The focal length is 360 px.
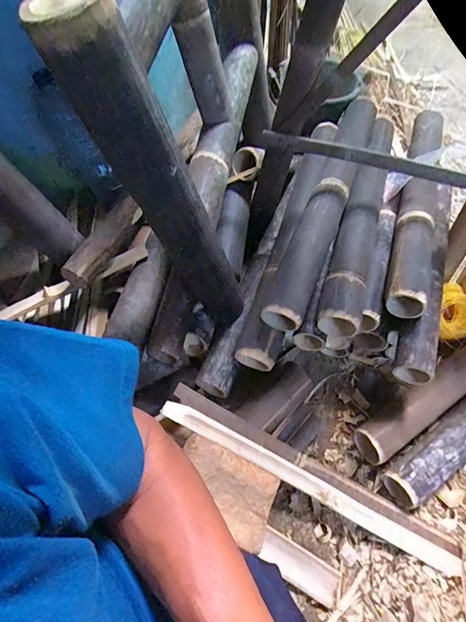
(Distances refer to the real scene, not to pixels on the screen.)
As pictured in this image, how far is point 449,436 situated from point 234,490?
0.385m

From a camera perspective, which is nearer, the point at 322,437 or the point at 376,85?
the point at 322,437

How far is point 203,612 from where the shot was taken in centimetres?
23.5

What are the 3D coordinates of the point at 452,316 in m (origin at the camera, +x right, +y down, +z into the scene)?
(0.463, 0.013, 0.768)

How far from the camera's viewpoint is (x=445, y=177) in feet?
2.024

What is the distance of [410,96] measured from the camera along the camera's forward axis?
1.191 metres

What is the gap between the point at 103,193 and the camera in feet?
1.923

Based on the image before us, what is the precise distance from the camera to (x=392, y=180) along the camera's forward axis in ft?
2.497

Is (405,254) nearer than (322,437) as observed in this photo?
Yes

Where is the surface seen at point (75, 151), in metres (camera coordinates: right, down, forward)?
(-0.191, -0.194, 0.442)

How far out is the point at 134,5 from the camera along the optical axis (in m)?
0.309

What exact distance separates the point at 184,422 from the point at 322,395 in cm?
28.9

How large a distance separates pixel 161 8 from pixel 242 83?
31.7 centimetres

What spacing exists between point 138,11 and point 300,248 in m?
0.405

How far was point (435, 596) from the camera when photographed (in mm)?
561

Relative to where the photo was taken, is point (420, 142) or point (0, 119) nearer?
point (0, 119)

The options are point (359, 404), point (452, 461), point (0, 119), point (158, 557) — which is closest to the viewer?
point (158, 557)

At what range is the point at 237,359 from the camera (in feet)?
2.128

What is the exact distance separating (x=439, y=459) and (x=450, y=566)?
16.2cm

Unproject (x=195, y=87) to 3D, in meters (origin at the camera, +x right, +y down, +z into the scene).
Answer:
(-0.057, -0.336, 0.547)

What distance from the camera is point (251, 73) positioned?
670mm

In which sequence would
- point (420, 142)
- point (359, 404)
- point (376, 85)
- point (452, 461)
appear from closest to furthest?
point (452, 461) → point (359, 404) → point (420, 142) → point (376, 85)

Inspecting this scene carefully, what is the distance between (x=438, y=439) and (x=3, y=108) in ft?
2.434
